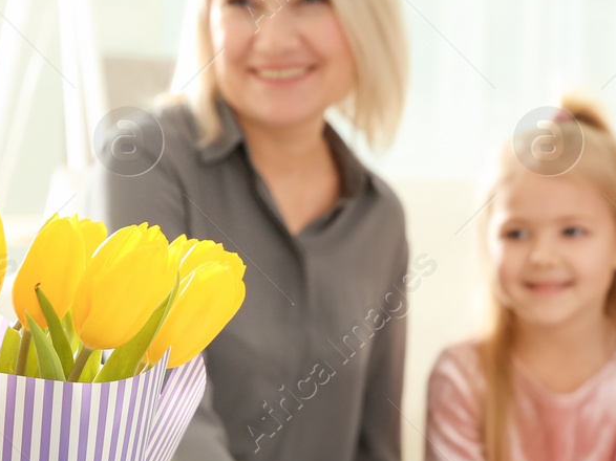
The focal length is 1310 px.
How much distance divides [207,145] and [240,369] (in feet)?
0.84

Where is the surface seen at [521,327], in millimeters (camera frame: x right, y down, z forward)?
(265, 120, 1611)

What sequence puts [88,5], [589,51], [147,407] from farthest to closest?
[589,51] → [88,5] → [147,407]

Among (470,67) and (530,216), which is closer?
(530,216)

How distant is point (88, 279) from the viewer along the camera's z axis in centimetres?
62

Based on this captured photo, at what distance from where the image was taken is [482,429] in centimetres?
156

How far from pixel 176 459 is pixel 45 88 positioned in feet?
7.99

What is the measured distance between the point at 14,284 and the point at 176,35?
122 inches

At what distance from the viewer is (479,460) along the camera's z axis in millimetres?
1532

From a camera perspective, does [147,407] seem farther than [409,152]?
No

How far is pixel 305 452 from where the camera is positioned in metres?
1.46

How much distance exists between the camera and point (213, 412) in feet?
4.53

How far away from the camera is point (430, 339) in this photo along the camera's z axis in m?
1.78

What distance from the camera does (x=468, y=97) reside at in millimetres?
3703

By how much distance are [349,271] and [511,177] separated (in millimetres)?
246

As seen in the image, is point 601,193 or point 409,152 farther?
point 409,152

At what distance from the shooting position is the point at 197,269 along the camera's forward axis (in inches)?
25.9

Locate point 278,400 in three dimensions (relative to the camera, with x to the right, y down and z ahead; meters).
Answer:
(-0.03, 0.19, 1.43)

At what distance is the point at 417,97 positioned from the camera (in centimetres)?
369

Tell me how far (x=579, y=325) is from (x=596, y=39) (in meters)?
2.19

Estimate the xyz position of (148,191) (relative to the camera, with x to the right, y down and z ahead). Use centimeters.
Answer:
(-17, -4, 141)

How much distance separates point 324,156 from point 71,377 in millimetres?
988

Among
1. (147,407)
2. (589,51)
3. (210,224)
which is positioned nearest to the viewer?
(147,407)
